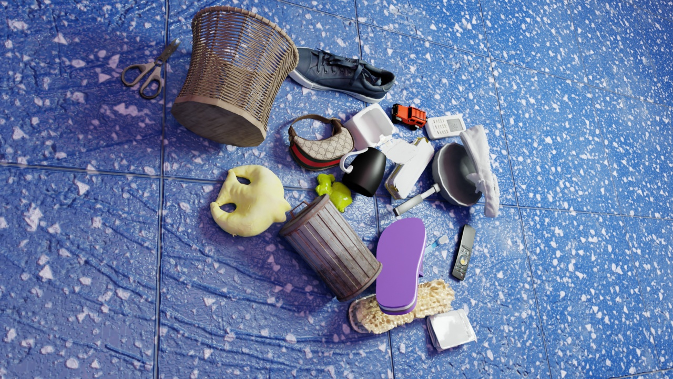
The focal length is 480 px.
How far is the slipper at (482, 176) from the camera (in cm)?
126.8
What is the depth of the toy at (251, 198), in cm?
99.7
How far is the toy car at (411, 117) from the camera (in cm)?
128.6
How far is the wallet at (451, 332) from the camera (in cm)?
115.9
